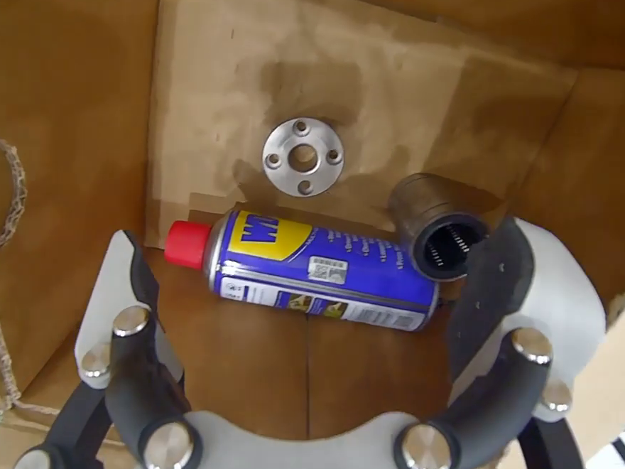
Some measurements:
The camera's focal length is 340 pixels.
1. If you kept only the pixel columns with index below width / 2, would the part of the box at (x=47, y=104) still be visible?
Yes
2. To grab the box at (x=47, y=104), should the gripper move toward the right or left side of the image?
Left
